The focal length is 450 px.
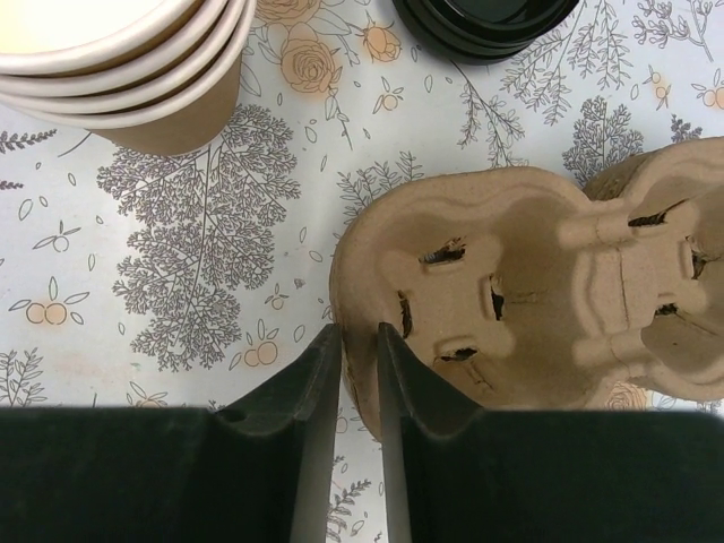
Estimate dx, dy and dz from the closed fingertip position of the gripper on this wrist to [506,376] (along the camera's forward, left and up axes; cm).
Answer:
(4.0, -6.3, -2.3)

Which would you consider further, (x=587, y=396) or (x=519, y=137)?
(x=519, y=137)

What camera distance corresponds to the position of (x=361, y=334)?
6.03 inches

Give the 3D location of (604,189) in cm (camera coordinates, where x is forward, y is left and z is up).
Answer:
(18.6, -10.2, 3.7)

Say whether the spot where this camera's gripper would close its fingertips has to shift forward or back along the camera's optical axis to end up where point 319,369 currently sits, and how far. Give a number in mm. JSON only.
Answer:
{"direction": "back", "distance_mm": 48}

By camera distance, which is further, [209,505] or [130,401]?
[130,401]

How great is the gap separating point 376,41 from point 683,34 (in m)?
0.185

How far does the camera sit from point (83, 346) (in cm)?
20.1

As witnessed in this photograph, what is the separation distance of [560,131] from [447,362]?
0.476 feet

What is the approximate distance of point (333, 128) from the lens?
22.0cm

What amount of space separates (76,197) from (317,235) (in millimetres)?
110

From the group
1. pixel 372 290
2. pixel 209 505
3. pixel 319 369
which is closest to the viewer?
pixel 209 505

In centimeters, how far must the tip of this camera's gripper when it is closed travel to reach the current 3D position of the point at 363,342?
0.6

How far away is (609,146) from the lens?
249 mm

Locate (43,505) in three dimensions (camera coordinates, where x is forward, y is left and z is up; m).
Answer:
(0.030, 0.021, -0.015)

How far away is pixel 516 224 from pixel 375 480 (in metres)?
0.146

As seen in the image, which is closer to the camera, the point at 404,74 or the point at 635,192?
the point at 635,192

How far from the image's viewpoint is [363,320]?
15.2 centimetres

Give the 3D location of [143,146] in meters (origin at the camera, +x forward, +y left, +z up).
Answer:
(0.175, 0.087, 0.052)

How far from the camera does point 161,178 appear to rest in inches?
8.10

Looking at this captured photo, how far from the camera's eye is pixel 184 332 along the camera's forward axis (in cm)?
20.9

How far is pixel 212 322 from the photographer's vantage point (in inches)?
8.31

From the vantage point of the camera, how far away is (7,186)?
19.4cm

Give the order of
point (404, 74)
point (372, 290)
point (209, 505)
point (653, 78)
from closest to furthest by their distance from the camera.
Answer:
point (209, 505) → point (372, 290) → point (404, 74) → point (653, 78)

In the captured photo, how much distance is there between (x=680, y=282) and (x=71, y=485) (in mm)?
262

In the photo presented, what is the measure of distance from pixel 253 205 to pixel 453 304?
105 millimetres

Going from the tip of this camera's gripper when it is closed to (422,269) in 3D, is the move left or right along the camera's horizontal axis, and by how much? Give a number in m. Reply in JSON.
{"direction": "right", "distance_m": 0.027}
